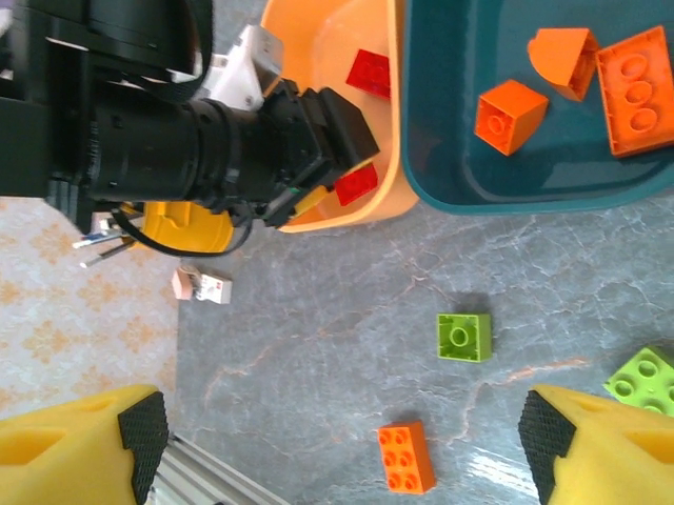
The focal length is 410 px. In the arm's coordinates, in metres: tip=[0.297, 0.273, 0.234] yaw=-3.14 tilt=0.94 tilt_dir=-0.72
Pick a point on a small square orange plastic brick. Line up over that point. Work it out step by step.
Small square orange plastic brick: pixel (405, 457)
Spot straight below the gripper: (604, 336)
Error right in the picture ≈ -0.132 m
Error up in the picture ≈ -0.098 m
Picture right, in the arm's axes = (cos(yaw), sin(yaw)) = (cos(-3.14), sin(-3.14)) = (-1.000, -0.002)
Picture up, in the arm's axes = (-sin(yaw), cos(yaw)) = (0.002, -1.000)
Move = error right × picture right + error up × picture up = -0.132 × (-1.000, -0.002) + (-0.098) × (0.002, -1.000) = (0.132, 0.098) m
Goal = tip + move = (0.297, 0.273) + (0.132, 0.098) = (0.429, 0.371) m
Length of the move = √(0.132² + 0.098²) = 0.164 m
Lined up to begin with (within 0.02 m)? 0.164 ≥ 0.02, so no
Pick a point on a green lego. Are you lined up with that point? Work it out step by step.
Green lego: pixel (464, 334)
Spot straight below the gripper: (604, 336)
Error right in the picture ≈ -0.083 m
Error up in the picture ≈ -0.003 m
Picture right, in the arm's axes = (cos(yaw), sin(yaw)) = (cos(-3.14), sin(-3.14)) = (-1.000, -0.002)
Picture up, in the arm's axes = (-sin(yaw), cos(yaw)) = (0.002, -1.000)
Move = error right × picture right + error up × picture up = -0.083 × (-1.000, -0.002) + (-0.003) × (0.002, -1.000) = (0.083, 0.003) m
Goal = tip + move = (0.297, 0.273) + (0.083, 0.003) = (0.380, 0.276) m
Length of the move = √(0.083² + 0.003²) = 0.083 m
Lined up (within 0.02 m)? 0.083 ≥ 0.02, so no
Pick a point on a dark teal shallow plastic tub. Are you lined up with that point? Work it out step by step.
Dark teal shallow plastic tub: pixel (464, 44)
Spot straight below the gripper: (604, 336)
Error right in the picture ≈ -0.074 m
Error up in the picture ≈ 0.211 m
Picture right, in the arm's axes = (cos(yaw), sin(yaw)) = (cos(-3.14), sin(-3.14)) = (-1.000, -0.002)
Picture up, in the arm's axes = (-sin(yaw), cos(yaw)) = (0.002, -1.000)
Move = error right × picture right + error up × picture up = -0.074 × (-1.000, -0.002) + 0.211 × (0.002, -1.000) = (0.074, -0.211) m
Goal = tip + move = (0.297, 0.273) + (0.074, -0.211) = (0.371, 0.062) m
Length of the move = √(0.074² + (-0.211)²) = 0.224 m
Lined up (within 0.02 m)? 0.224 ≥ 0.02, so no
